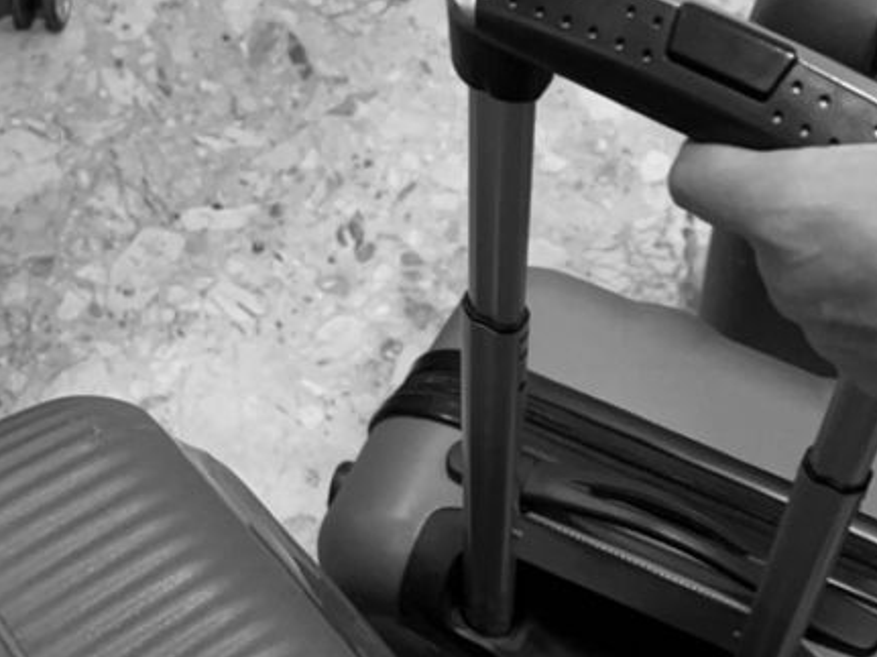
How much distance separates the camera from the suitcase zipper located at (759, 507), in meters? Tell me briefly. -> 1.26 metres.
